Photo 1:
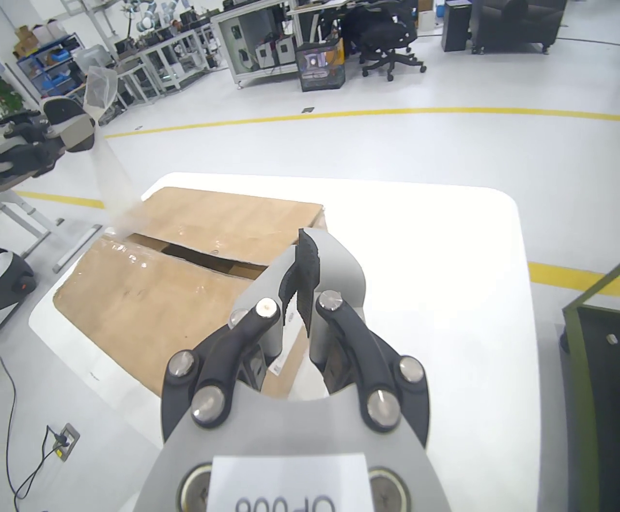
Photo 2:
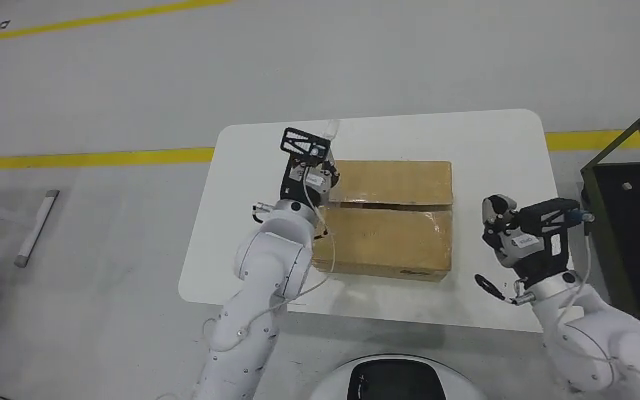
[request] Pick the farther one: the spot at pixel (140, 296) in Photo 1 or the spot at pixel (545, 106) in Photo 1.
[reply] the spot at pixel (545, 106) in Photo 1
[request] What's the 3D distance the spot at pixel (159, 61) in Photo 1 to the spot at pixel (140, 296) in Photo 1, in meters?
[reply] about 5.34 m
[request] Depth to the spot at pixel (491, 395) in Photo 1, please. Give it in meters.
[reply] about 0.25 m
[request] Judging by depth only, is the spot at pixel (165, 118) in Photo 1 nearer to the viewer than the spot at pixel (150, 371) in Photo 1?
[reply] no
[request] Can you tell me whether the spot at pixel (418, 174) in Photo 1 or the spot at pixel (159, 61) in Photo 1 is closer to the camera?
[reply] the spot at pixel (418, 174) in Photo 1
